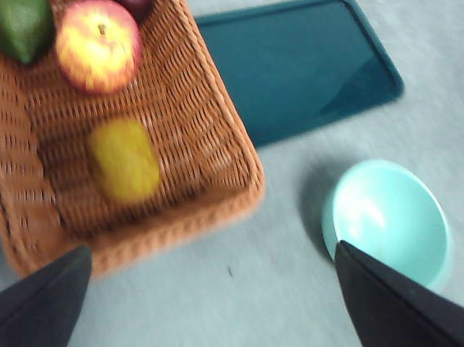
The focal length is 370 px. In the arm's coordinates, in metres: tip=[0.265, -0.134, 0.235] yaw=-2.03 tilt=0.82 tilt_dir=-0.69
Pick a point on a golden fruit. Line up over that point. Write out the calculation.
Golden fruit: at (124, 161)
Spot straight below the gripper: (157, 305)
Offset right in the picture ≈ -0.038 m
Offset up in the picture ≈ 0.099 m
Picture right, in the arm's axes = (cos(yaw), sin(yaw)) = (cos(-2.03), sin(-2.03)) = (-0.443, -0.896)
Picture up, in the arm's axes = (-sin(yaw), cos(yaw)) = (0.896, -0.443)
Move = offset right × picture right + offset up × picture up = -0.038 × (-0.443, -0.896) + 0.099 × (0.896, -0.443) = (0.106, -0.010) m
Target = tip + move = (0.265, -0.134) + (0.106, -0.010) = (0.371, -0.144) m
Distance to move = √(0.106² + (-0.010)²) = 0.106 m
Lined up to begin with (within 0.02 m)? 0.106 ≥ 0.02, so no
